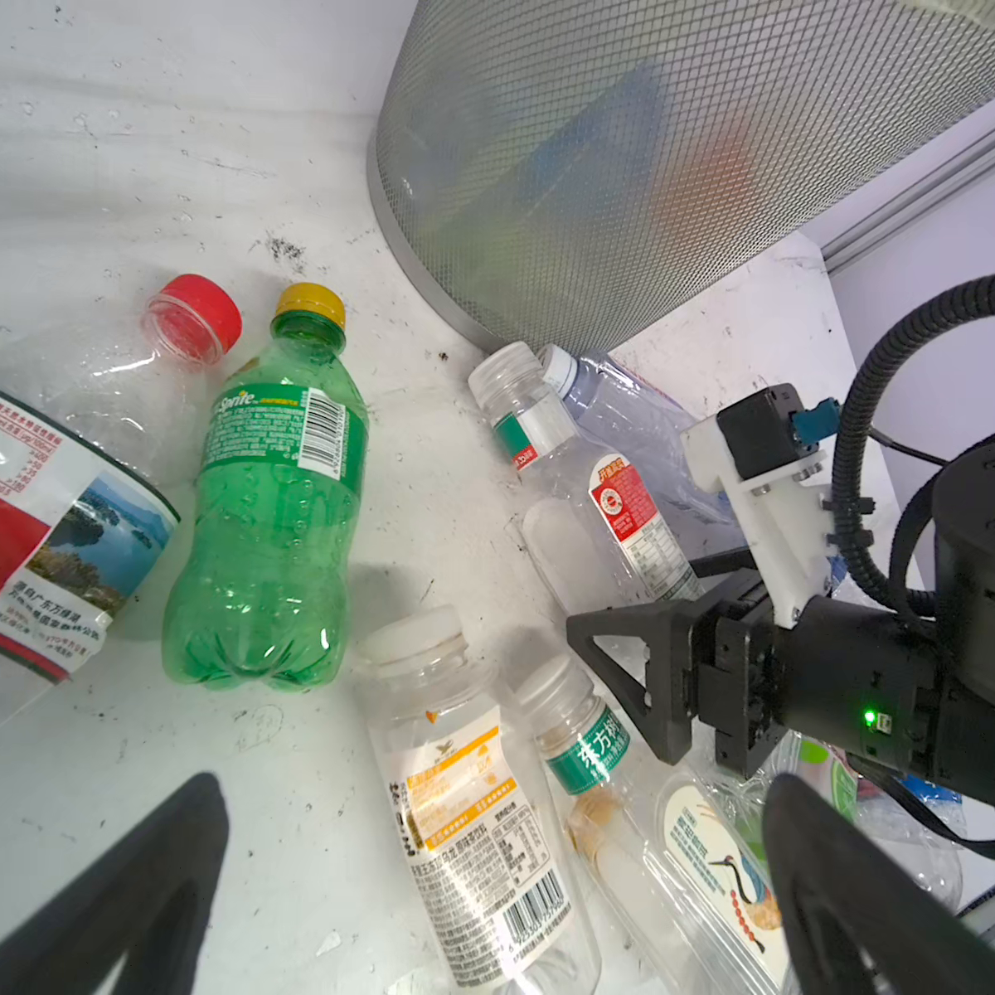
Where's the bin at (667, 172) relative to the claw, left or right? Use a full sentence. The lateral correction needed for the bin at (667, 172) is to the right.
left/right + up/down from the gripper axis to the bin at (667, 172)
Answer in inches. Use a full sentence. The alignment correction needed for the bin at (667, 172) in the end effector's frame is 2.9 in right and 3.7 in up.
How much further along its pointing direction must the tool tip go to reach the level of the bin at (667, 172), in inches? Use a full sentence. The approach depth from the fingertips to the bin at (667, 172) is about 8.0 in.
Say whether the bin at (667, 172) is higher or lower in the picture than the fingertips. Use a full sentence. The bin at (667, 172) is higher in the picture.
